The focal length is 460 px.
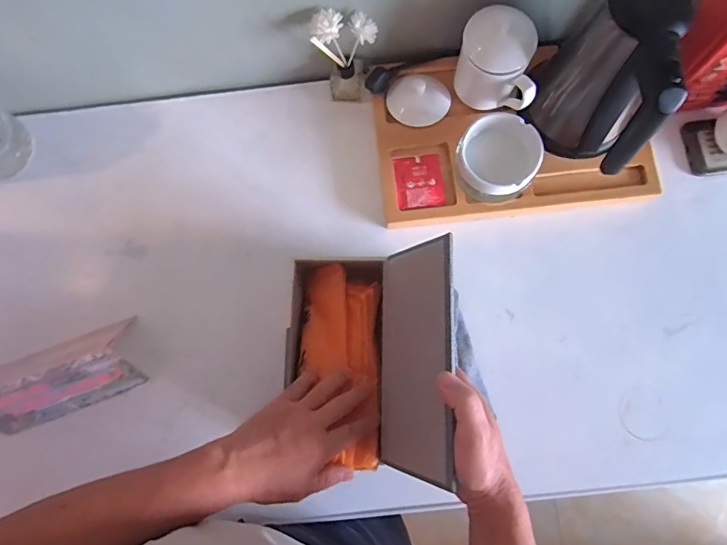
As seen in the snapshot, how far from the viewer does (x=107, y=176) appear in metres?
0.669

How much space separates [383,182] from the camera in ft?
2.099

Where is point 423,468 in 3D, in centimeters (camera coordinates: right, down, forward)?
(6.3, 20.3, 47.5)

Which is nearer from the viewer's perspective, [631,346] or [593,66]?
[593,66]

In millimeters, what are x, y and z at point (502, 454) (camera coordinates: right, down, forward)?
(126, 165, 416)

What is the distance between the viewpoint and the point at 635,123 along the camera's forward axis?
48.3 cm

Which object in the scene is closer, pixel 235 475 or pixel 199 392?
pixel 235 475

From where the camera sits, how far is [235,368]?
2.026ft

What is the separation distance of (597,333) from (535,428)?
5.96 inches

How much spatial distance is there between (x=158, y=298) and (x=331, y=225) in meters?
0.260

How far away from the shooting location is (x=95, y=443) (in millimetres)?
614

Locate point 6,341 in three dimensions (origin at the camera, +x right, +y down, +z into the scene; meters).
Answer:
(-0.485, 0.094, 0.624)

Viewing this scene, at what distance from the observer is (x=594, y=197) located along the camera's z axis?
24.68 inches

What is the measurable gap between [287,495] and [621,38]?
58.8 centimetres

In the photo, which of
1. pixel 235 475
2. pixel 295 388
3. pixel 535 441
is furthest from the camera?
pixel 535 441

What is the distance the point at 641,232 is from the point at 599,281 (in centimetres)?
9.2

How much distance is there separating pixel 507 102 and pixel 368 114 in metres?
0.194

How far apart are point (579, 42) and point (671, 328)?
384 millimetres

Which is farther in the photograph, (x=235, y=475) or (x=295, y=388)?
(x=295, y=388)

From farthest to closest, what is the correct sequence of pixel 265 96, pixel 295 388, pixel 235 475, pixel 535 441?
pixel 265 96, pixel 535 441, pixel 295 388, pixel 235 475

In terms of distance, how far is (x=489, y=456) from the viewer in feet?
1.312

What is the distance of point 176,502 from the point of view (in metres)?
0.388

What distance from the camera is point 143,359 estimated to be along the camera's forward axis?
0.607m
